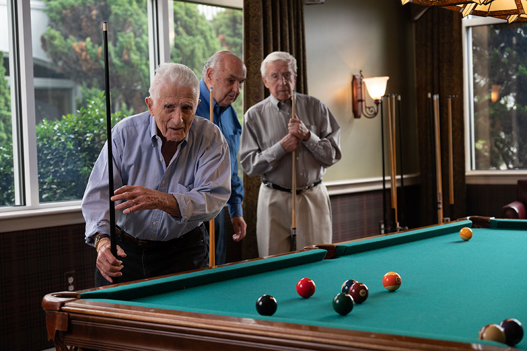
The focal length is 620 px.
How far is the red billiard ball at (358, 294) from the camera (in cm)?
161.5
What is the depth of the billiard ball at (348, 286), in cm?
167.6
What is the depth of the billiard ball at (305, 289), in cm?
170.0
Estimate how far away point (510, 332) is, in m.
1.177
